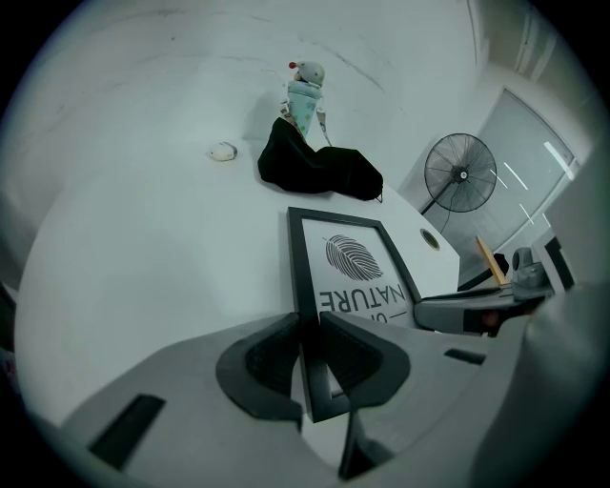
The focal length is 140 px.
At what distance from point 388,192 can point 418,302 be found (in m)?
0.353

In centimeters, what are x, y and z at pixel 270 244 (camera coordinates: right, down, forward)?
(-3.8, 0.2, 15.1)

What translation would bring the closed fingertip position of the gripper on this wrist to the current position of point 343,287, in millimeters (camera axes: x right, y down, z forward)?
(31, -8, 31)

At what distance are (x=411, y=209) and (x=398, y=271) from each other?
1.003ft

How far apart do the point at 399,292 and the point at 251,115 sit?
490 millimetres

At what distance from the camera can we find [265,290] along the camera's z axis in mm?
120

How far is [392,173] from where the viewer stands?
1.023 m

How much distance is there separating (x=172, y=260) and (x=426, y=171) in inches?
72.66

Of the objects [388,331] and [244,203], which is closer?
[388,331]

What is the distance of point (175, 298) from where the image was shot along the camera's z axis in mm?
89

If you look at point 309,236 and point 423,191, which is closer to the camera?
point 309,236

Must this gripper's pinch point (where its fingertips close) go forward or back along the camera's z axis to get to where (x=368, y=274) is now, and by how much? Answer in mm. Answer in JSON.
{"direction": "forward", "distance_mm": 45}

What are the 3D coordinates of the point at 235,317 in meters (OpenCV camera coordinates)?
(-0.054, 0.059, 0.098)

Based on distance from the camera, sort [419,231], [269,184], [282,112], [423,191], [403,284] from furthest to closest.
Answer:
[423,191] > [419,231] > [282,112] > [269,184] > [403,284]

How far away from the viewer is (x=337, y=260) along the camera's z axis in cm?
15.4

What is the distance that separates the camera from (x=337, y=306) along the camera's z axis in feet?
0.426

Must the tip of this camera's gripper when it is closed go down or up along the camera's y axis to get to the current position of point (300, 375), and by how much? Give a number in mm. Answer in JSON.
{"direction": "down", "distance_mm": 60}

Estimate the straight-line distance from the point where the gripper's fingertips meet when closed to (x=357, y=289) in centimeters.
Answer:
5.7

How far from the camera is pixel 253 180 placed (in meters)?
0.215

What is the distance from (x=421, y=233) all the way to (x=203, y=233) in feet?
1.382

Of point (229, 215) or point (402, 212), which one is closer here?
point (229, 215)

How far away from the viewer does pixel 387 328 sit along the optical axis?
6.9 cm

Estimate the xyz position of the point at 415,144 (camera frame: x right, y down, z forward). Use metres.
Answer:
(0.859, -0.774, 0.840)

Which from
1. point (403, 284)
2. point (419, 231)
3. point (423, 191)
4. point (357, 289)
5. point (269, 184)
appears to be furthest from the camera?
point (423, 191)

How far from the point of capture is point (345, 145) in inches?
21.57

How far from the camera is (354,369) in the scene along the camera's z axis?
6.6cm

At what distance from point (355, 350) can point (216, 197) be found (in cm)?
21.4
